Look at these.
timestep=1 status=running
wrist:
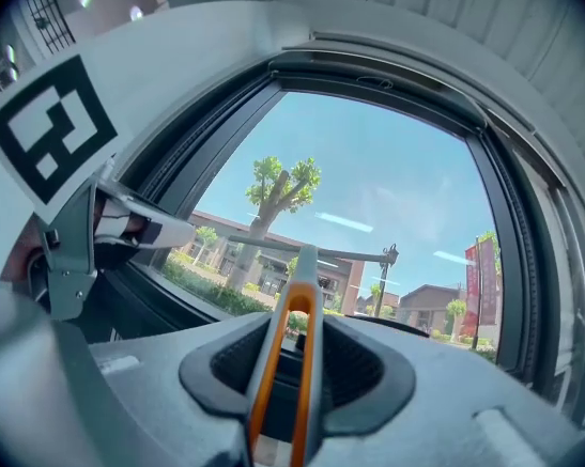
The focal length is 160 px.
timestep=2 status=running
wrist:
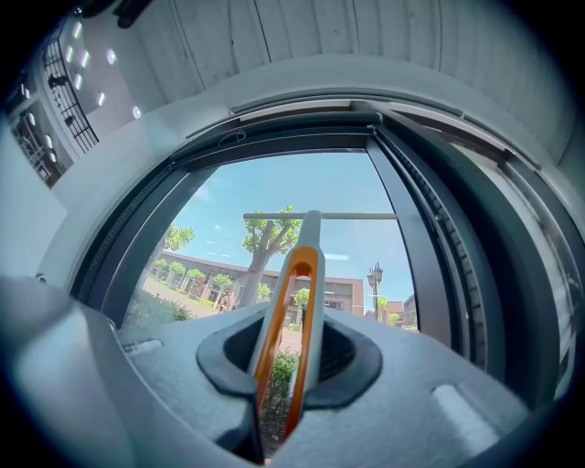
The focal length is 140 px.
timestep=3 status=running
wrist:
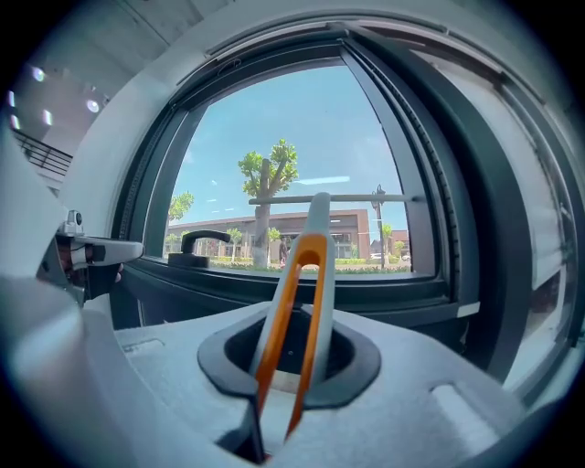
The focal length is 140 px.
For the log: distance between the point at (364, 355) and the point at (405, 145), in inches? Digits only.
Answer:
9.3
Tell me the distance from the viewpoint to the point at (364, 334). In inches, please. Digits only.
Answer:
1.8
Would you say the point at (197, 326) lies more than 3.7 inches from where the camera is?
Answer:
no
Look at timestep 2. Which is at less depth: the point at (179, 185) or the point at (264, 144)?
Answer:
point at (264, 144)
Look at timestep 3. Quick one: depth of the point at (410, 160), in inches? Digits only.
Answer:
5.5
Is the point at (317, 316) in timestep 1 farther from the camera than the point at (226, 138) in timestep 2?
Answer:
no
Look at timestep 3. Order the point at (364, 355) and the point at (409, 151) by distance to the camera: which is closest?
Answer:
point at (364, 355)
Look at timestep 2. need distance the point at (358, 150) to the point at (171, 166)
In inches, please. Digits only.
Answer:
29.1
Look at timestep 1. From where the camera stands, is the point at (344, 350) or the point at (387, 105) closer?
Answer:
point at (344, 350)
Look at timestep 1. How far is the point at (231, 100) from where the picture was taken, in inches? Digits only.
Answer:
13.7
